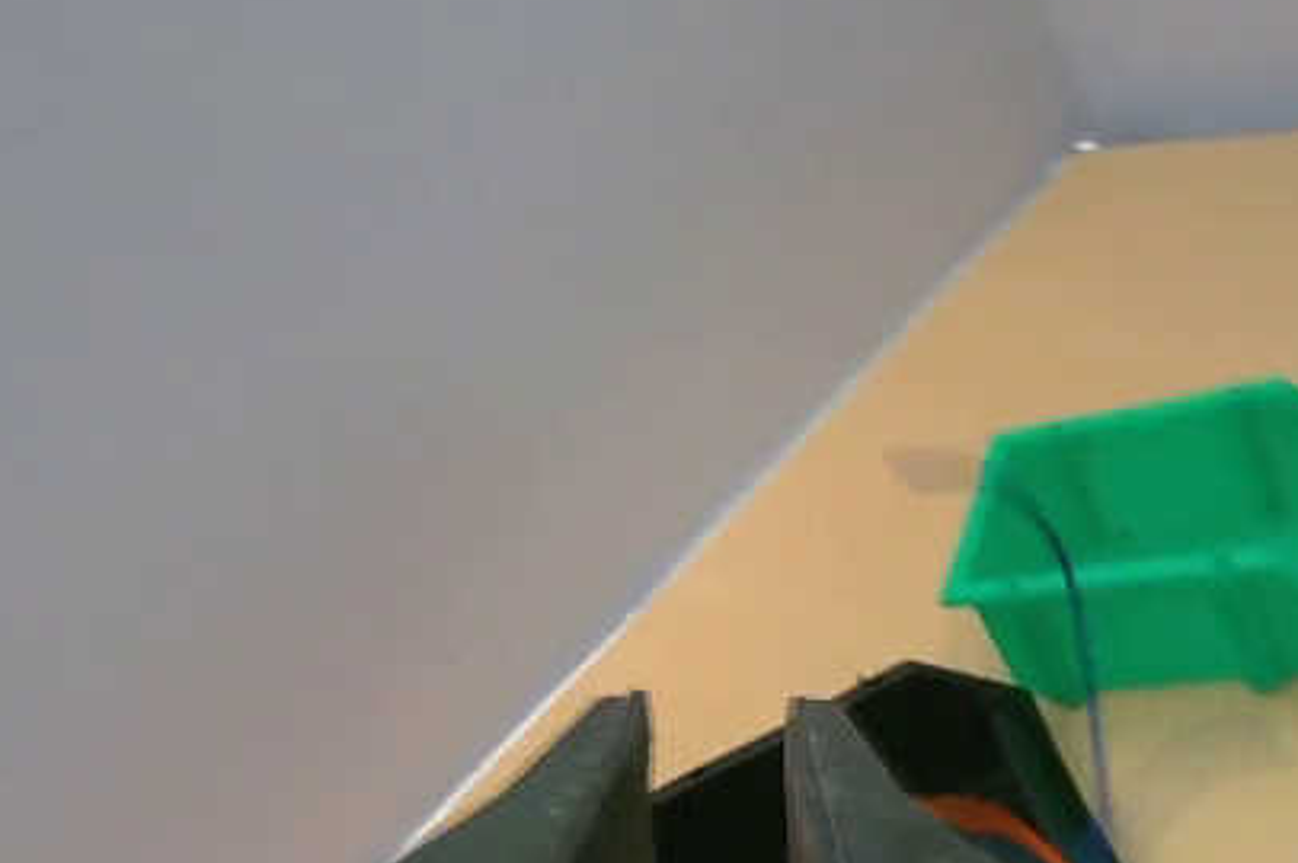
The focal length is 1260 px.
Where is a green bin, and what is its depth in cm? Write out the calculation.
Pixel: (1226, 522)
Opposite edges: (1161, 404), (1180, 682)
Size in pixels = sqrt((1180 - 1161)^2 + (682 - 404)^2) = 279 px
Physical size: about 13.0 cm
Depth = focal length * physical size / size in pixels = 1260 * 13.0 / 279 = 58.7 cm
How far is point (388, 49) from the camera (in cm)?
65.6
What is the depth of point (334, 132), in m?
0.648
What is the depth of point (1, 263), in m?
0.570
